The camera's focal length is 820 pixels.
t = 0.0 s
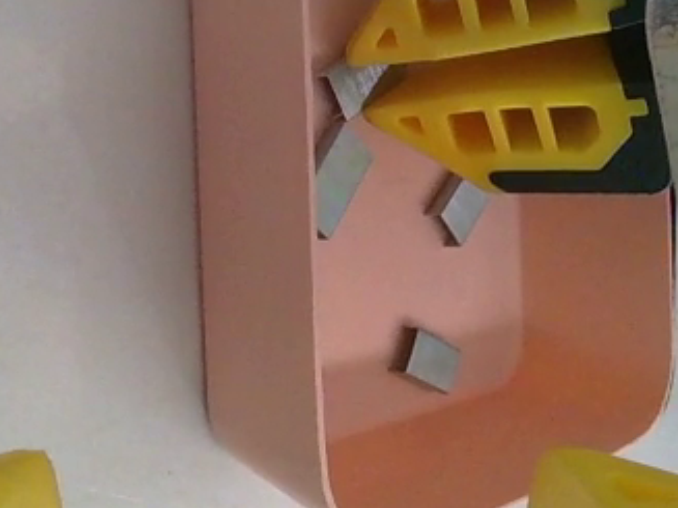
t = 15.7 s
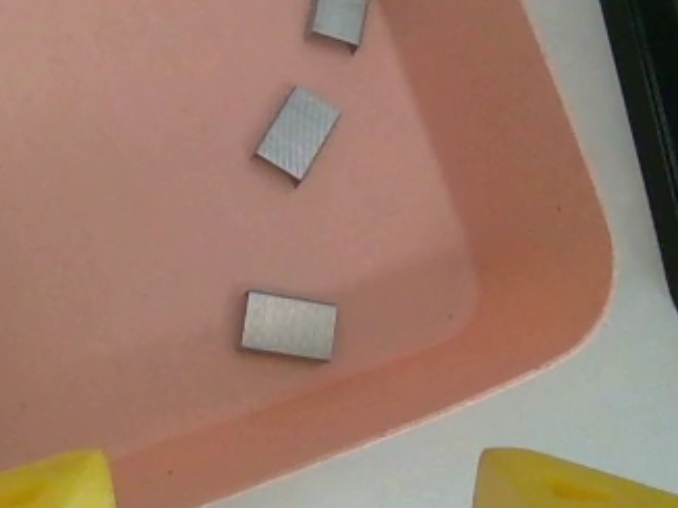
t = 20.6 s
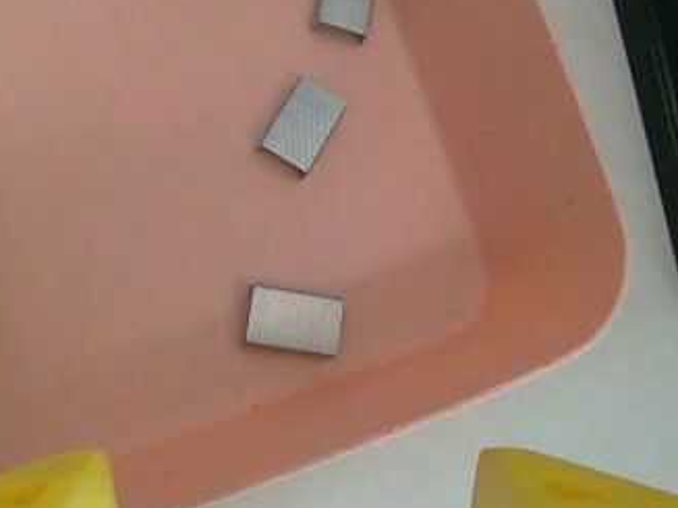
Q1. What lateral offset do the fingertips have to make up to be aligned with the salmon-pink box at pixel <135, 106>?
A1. Left: 3.4 centimetres

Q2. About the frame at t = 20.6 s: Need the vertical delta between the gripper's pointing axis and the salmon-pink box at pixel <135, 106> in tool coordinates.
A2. Up: 1.1 centimetres

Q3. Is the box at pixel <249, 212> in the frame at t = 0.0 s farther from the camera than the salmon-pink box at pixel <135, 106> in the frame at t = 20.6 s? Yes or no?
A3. No

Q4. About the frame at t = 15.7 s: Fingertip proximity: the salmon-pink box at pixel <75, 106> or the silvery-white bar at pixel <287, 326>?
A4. The silvery-white bar

